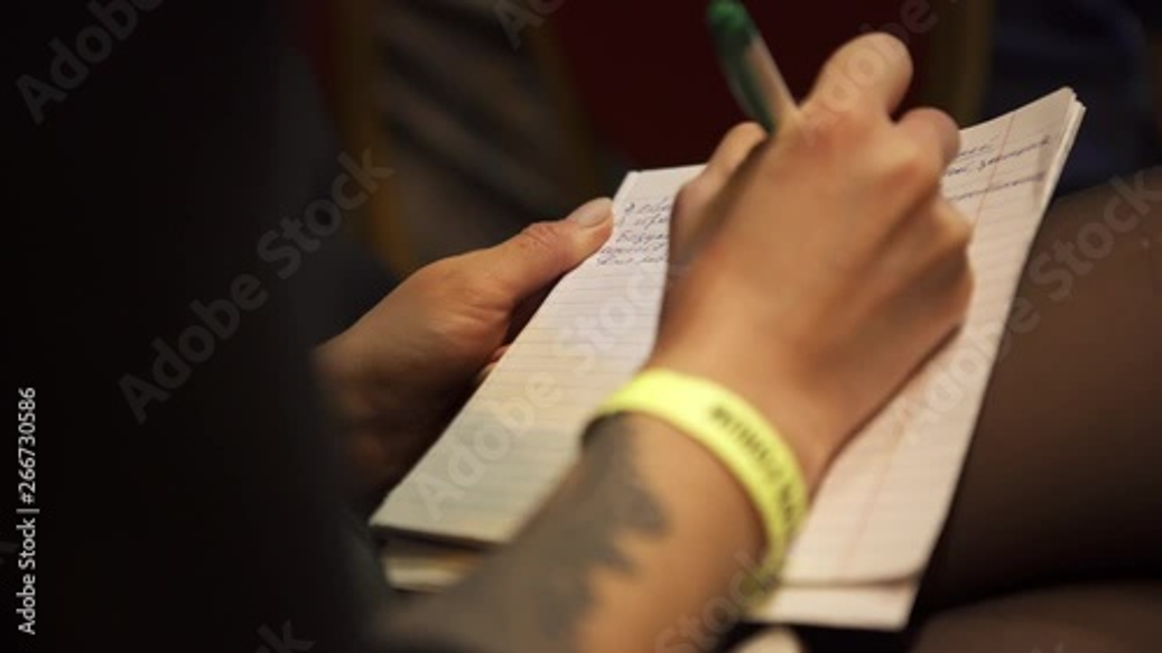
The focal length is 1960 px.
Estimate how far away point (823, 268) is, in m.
0.51
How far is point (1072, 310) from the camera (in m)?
0.61
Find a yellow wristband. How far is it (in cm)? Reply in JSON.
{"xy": [728, 447], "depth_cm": 47.8}
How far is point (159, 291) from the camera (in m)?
0.38
